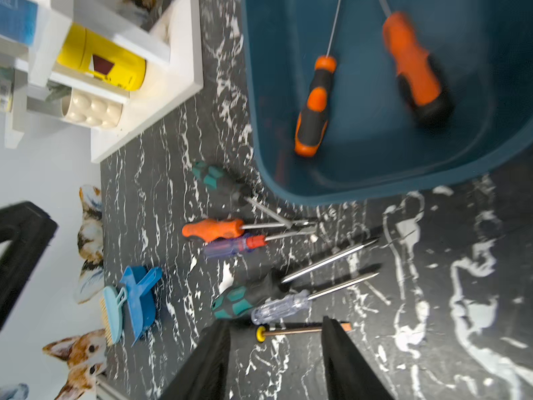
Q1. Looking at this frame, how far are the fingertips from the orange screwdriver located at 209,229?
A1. 20.1 cm

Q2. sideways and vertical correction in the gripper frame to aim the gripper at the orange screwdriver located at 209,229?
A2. left: 8.5 cm and down: 6.4 cm

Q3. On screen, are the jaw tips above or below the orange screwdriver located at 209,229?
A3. below

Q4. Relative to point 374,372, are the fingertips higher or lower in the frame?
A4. higher

